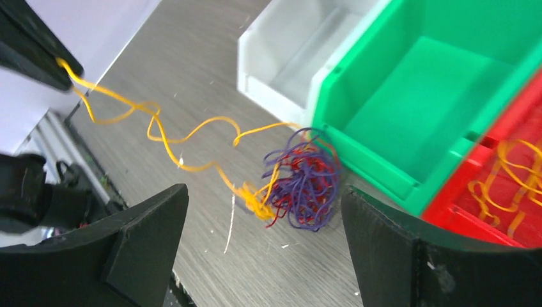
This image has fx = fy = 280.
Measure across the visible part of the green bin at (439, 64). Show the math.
Real size: about 12.2 cm
Opposite edges: (372, 24), (492, 122)
Apparent size = sqrt((492 - 372)^2 + (122 - 24)^2) = 155 px
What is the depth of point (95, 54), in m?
0.61
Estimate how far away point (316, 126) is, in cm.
26.4
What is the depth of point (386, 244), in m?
0.09
